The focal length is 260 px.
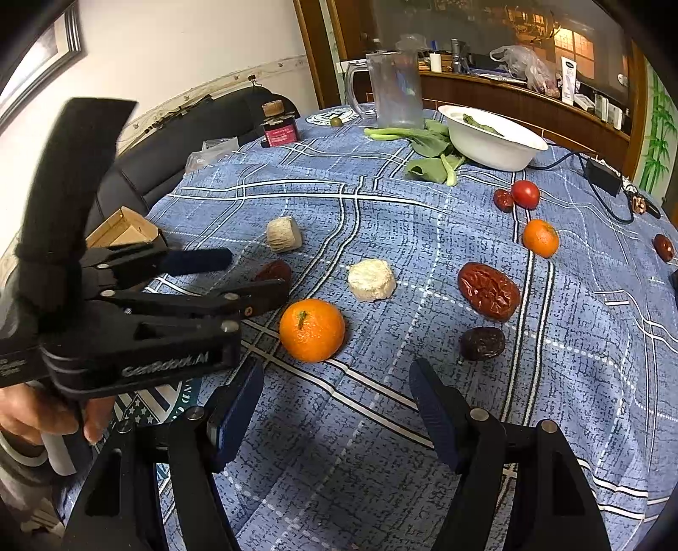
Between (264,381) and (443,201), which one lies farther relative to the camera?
(443,201)

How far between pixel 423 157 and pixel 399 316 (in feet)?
0.805

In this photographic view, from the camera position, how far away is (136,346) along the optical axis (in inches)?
2.60

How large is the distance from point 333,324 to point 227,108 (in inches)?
50.27

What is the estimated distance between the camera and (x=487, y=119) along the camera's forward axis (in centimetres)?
26.5

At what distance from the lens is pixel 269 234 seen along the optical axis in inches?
7.68

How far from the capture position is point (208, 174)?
334 millimetres

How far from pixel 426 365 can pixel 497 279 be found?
2.83 inches

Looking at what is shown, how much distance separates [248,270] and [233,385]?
0.426 feet

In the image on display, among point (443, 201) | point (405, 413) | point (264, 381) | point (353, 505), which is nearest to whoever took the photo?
point (353, 505)

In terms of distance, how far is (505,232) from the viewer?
0.184 metres

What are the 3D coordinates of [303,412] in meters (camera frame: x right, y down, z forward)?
(-0.017, 0.064, 0.127)

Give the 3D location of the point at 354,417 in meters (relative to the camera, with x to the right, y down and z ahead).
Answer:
(0.010, 0.064, 0.122)

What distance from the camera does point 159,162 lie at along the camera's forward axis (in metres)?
0.817

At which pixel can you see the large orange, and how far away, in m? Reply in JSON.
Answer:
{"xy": [312, 331], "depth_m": 0.129}

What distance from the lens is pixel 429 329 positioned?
0.476 ft

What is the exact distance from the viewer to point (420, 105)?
12.15 inches
